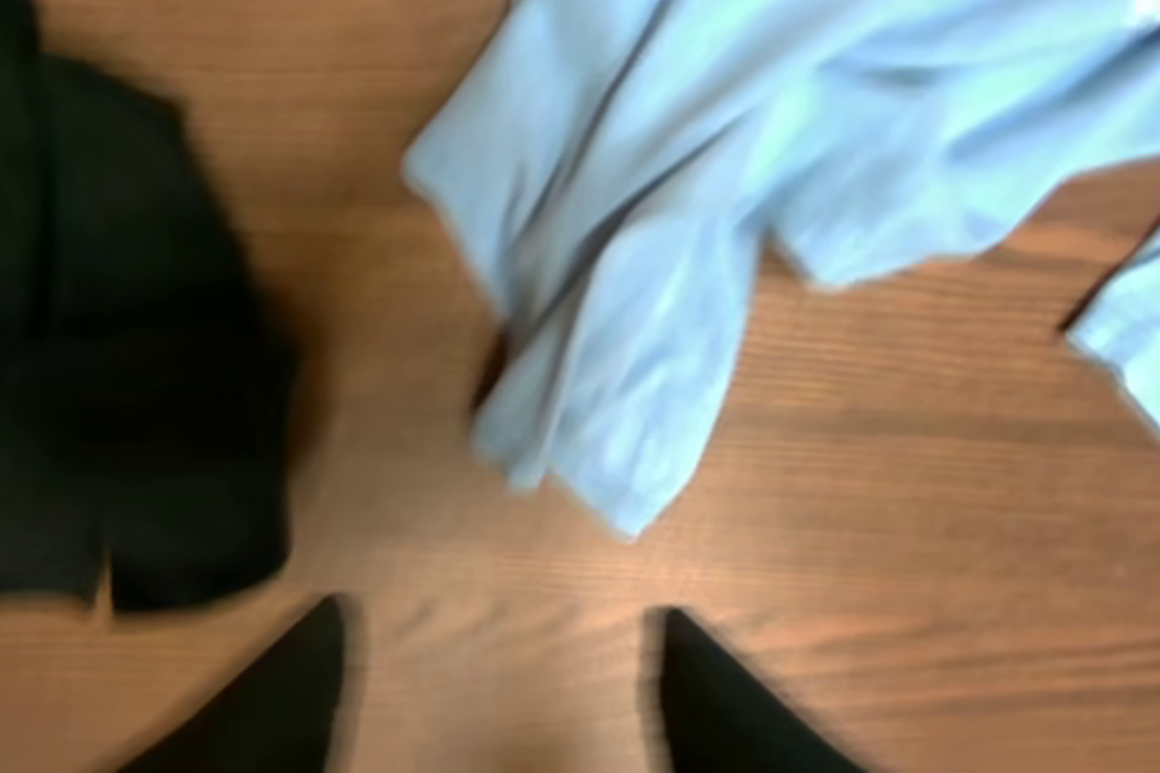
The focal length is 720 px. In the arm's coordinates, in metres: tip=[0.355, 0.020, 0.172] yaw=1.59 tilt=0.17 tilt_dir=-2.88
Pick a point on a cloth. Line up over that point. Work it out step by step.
Cloth: pixel (36, 330)
Going straight down, the gripper lands at: (524, 332)
Offset right in the image ≈ -0.168 m
Offset up in the image ≈ 0.005 m
Image right, in the arm's axes = (cos(yaw), sin(yaw)) = (cos(1.59), sin(1.59)) = (-0.019, 1.000)
Image up, in the arm's axes = (-sin(yaw), cos(yaw)) = (-1.000, -0.019)
Move = offset right × image right + offset up × image up = -0.168 × (-0.019, 1.000) + 0.005 × (-1.000, -0.019) = (-0.002, -0.168) m
Target = tip + move = (0.355, 0.020) + (-0.002, -0.168) = (0.353, -0.148) m
Distance to move = √((-0.002)² + (-0.168)²) = 0.168 m
Lined up before the move (within 0.02 m)? 0.168 ≥ 0.02, so no
